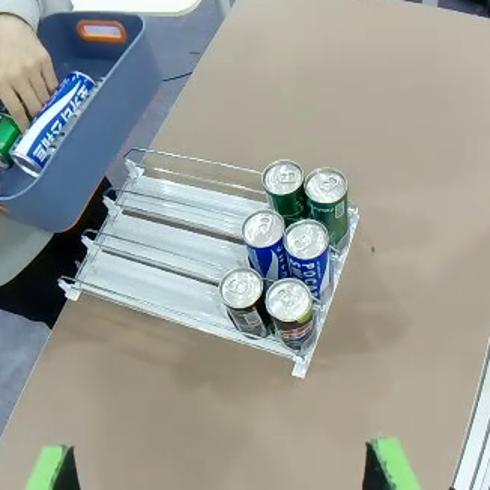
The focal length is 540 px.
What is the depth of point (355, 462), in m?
0.62
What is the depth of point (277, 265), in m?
0.65
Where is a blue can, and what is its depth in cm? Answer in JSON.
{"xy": [35, 148], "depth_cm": 60.9}
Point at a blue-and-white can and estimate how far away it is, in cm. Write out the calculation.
Position in the image: (305, 238)
Edges: (289, 261), (329, 258)
Span in the image = sqrt((329 - 289)^2 + (261 - 258)^2) = 40 px
Physical span ≈ 4.7 cm
Distance = focal length * physical span / span in the image = 540 * 4.7 / 40 = 63.5 cm
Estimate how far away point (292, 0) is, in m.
1.00
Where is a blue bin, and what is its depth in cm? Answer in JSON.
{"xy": [81, 42], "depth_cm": 70.8}
